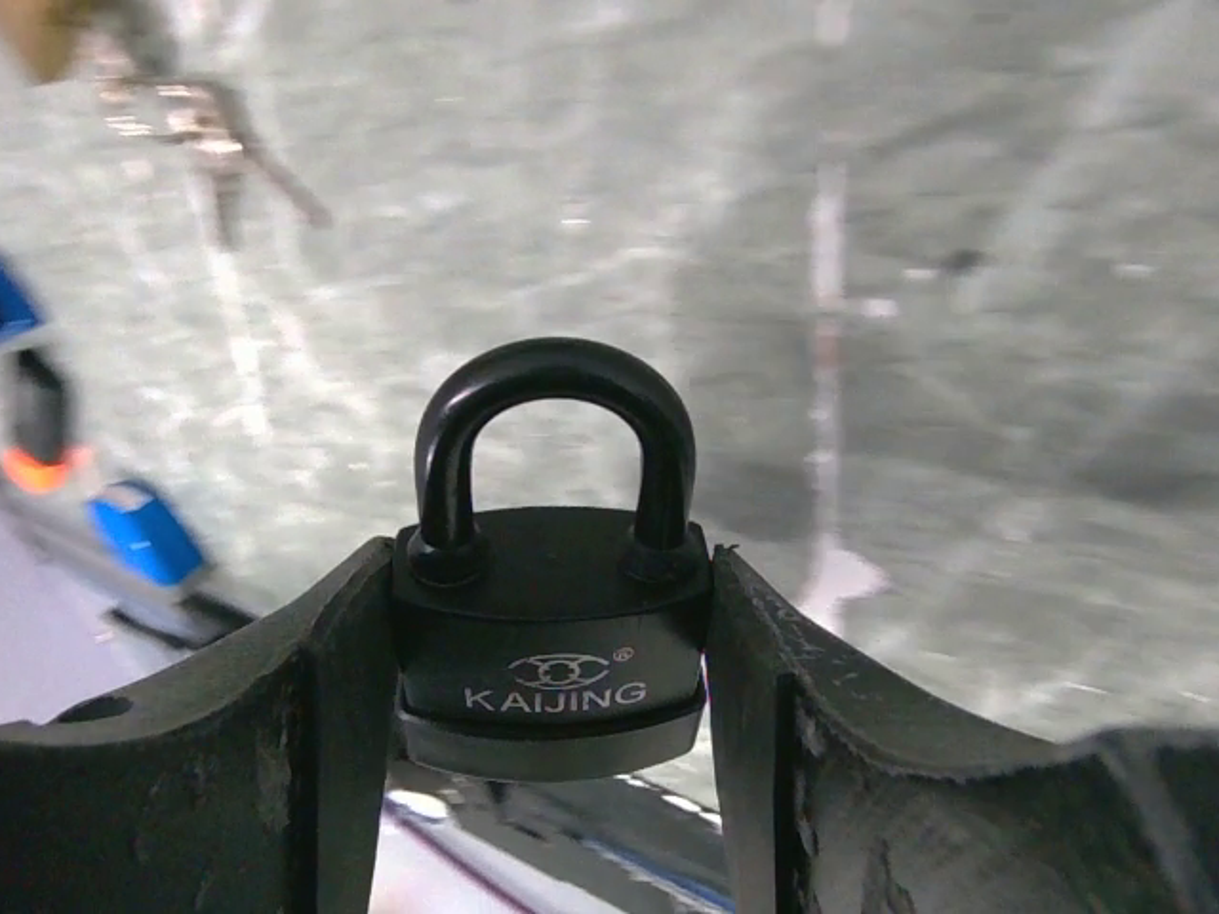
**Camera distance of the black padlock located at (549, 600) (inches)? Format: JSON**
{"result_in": 4.9}

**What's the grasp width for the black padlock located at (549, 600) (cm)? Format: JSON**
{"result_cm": 5.0}

